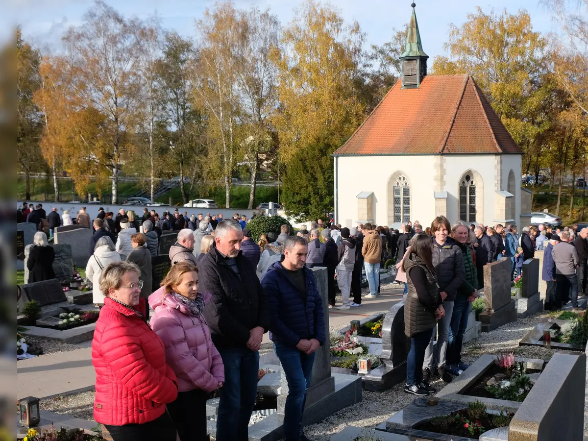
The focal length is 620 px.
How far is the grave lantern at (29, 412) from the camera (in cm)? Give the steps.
Edges: (29, 396), (29, 427)
Physical size ≈ 29.5 cm
Size in pixels = 427 − 396 = 31 px
Depth = focal length × physical size / size in pixels = 620 × 29.5 / 31 = 590.0 cm
